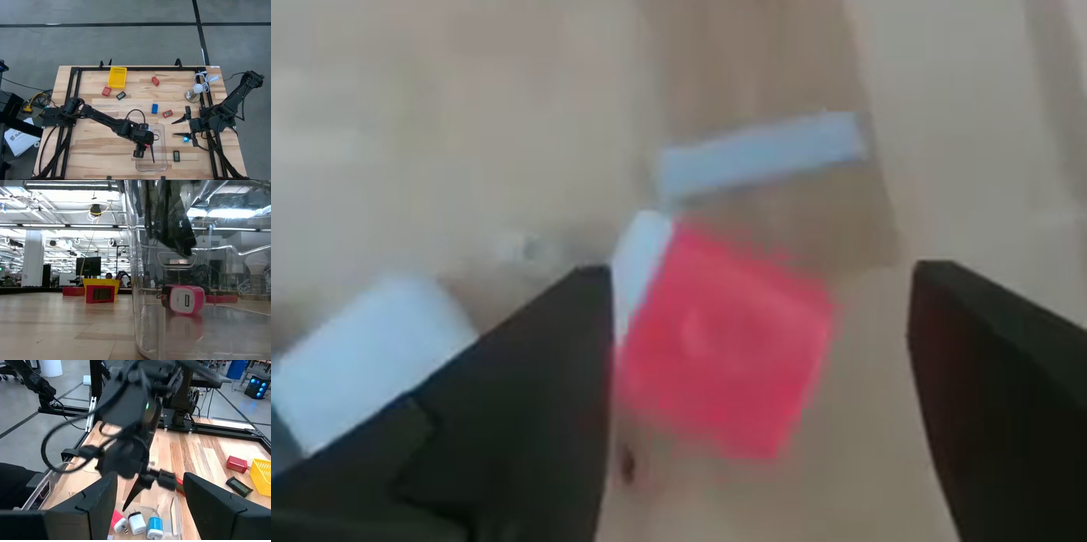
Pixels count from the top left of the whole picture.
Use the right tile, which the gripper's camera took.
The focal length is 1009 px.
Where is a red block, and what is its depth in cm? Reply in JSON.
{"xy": [725, 338], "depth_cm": 14.8}
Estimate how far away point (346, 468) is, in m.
0.062
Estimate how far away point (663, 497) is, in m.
0.174
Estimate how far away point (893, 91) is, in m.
0.193
